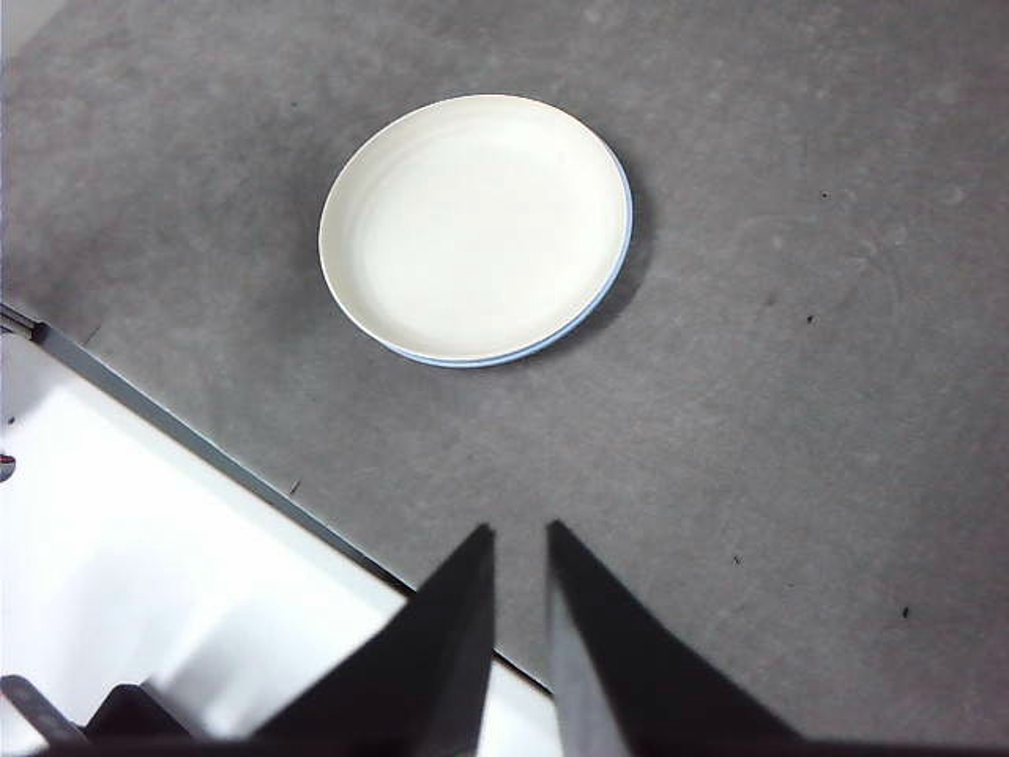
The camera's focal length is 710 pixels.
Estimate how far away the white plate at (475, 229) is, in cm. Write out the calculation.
Physical size ≈ 19.6 cm
Edges: (371, 333), (580, 124)
Apparent size = sqrt((580 - 371)^2 + (333 - 124)^2) = 296 px
Depth = focal length * physical size / apparent size = 710 * 19.6 / 296 = 47.0 cm
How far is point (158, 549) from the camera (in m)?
0.452
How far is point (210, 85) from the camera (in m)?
0.612
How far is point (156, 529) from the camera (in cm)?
45.8
